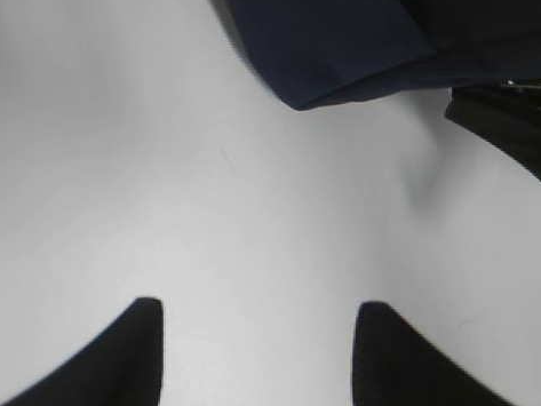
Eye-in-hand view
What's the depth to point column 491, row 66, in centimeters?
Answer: 16.6
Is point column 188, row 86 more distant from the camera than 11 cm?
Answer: Yes
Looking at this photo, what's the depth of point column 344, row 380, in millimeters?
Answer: 303
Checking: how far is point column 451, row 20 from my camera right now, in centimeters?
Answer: 16.6
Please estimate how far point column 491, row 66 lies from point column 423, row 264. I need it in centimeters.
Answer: 16.6
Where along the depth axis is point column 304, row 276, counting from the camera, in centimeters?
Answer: 29.0
